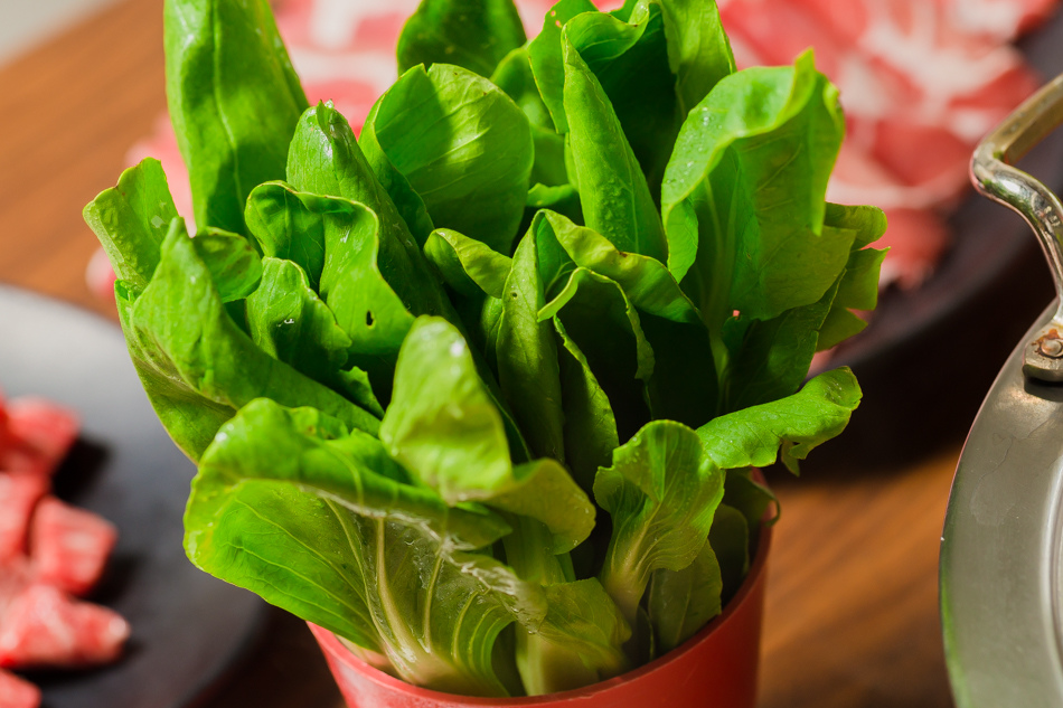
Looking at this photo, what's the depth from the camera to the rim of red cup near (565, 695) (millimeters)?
268 millimeters
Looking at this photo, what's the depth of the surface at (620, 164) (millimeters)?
252 millimeters
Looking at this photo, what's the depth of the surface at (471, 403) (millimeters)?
209 millimeters
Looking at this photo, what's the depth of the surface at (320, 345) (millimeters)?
244 millimeters
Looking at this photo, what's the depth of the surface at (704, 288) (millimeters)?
277 millimeters
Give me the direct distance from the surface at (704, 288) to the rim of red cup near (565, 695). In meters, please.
0.075 meters
